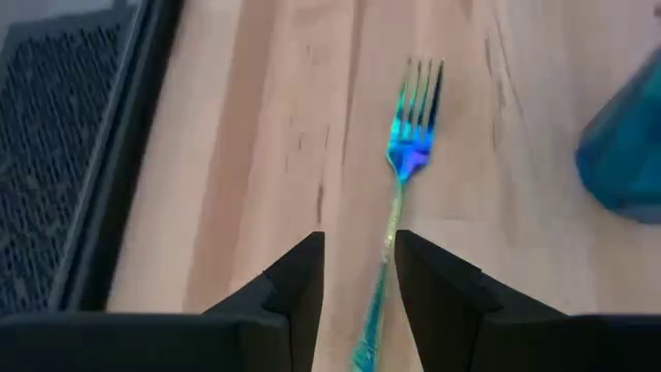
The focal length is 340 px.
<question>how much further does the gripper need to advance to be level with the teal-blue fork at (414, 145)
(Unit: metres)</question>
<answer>Approximately 0.087 m</answer>
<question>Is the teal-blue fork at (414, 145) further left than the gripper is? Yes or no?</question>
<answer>No</answer>
